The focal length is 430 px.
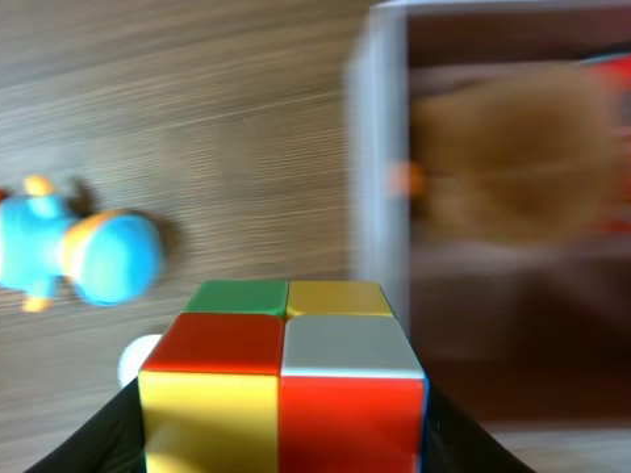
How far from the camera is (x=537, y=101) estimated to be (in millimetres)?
195

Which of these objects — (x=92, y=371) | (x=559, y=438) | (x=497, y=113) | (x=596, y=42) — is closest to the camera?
(x=497, y=113)

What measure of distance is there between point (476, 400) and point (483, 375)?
0.75 inches

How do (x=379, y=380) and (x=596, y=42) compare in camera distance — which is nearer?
(x=379, y=380)

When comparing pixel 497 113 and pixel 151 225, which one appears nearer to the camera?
pixel 497 113

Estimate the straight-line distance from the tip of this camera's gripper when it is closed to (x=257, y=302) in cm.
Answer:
2.0

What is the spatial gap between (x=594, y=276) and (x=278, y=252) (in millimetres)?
204

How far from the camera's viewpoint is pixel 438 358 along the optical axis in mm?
283

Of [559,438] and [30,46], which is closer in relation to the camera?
[30,46]

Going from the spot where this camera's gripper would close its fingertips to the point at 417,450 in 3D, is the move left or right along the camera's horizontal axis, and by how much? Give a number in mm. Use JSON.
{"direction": "right", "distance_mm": 26}

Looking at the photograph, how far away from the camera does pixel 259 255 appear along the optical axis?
0.271 metres

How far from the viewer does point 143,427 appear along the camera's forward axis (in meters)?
0.075

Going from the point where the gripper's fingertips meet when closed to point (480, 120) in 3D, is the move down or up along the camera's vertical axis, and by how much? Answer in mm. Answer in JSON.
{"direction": "up", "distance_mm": 88}

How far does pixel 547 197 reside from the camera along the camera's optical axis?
0.197 metres

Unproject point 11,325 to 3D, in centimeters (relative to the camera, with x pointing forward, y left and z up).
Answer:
(26.5, 20.0, -5.8)

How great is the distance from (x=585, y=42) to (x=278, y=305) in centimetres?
24.0

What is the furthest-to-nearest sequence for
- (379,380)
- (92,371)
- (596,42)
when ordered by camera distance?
(92,371), (596,42), (379,380)

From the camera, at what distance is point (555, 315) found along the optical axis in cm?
28.5

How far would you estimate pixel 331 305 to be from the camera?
0.324 ft

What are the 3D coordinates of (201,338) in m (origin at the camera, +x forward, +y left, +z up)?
(0.081, 0.022, -0.020)

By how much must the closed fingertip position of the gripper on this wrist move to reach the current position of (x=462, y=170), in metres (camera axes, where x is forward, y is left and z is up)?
(0.110, -0.076, 0.065)

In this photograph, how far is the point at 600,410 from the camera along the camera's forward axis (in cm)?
24.9

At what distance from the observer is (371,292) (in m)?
0.109

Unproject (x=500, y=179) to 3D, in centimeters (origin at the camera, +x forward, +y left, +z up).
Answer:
(19.9, -8.3, 2.6)

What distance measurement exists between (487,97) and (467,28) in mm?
40

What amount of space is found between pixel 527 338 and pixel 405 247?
0.331 feet
